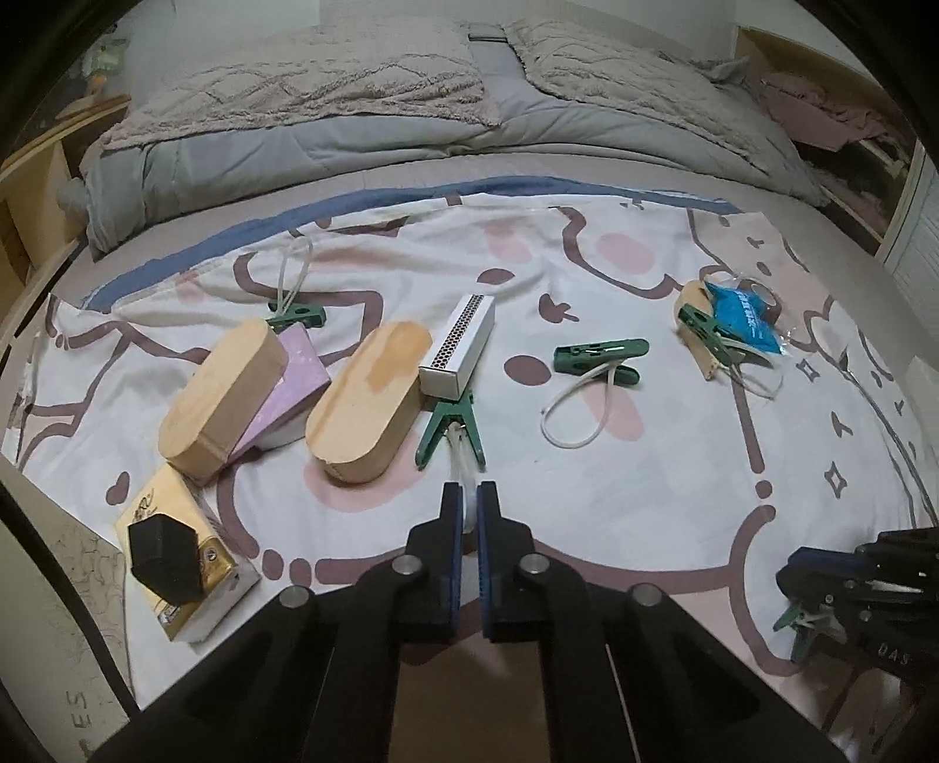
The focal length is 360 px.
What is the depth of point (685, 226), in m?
0.303
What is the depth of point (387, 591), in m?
0.068
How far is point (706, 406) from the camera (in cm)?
18.6
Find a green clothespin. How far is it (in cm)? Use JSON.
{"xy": [448, 411], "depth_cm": 17.2}
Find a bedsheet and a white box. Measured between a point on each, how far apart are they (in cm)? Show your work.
Bedsheet: at (692, 520), depth ≈ 14.3 cm
White box: at (448, 364), depth ≈ 16.8 cm
Offset in the image plane ≈ 14.0 cm
Depth offset = 16.8 − 14.3 = 2.5 cm
Distance = √(offset in the image plane² + depth offset²) = √(14.0² + 2.5²) = 14.2 cm
